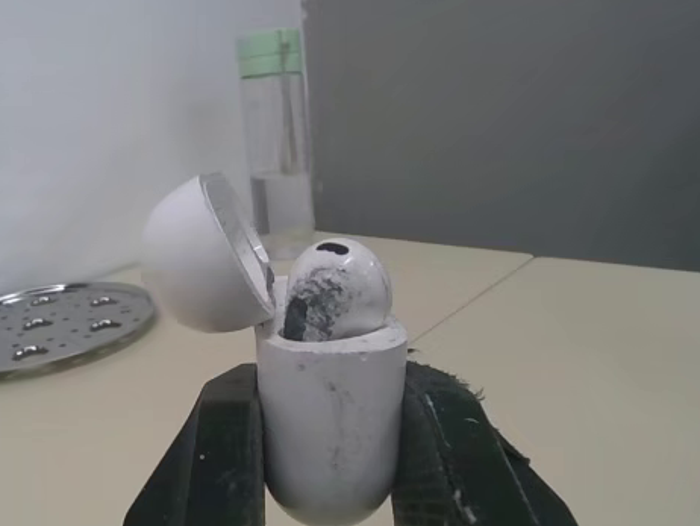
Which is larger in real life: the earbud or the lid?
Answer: the lid
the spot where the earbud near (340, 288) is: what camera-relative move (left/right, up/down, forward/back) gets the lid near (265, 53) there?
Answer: right: 1.8 centimeters / down: 29.1 centimeters / back: 55.7 centimeters
